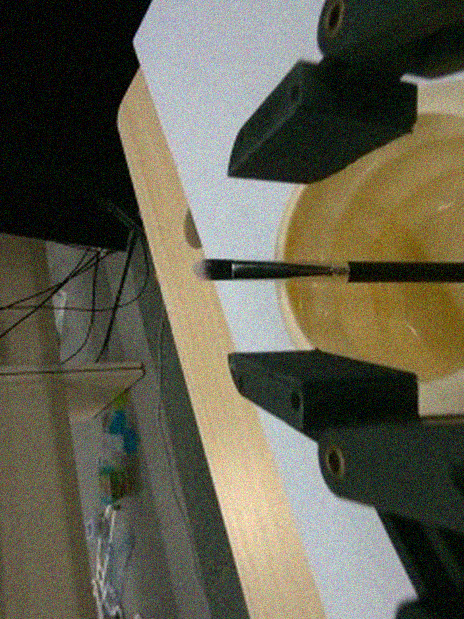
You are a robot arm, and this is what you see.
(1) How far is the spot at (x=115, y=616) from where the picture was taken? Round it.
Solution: 1.8 m.
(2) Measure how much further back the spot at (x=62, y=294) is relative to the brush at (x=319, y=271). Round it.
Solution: 2.2 m.
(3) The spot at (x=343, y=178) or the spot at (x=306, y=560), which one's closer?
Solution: The spot at (x=343, y=178).
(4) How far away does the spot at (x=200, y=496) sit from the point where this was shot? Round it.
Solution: 1.4 m.
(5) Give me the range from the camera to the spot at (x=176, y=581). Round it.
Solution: 1.5 m.
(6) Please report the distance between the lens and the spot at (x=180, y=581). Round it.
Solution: 1.5 m.
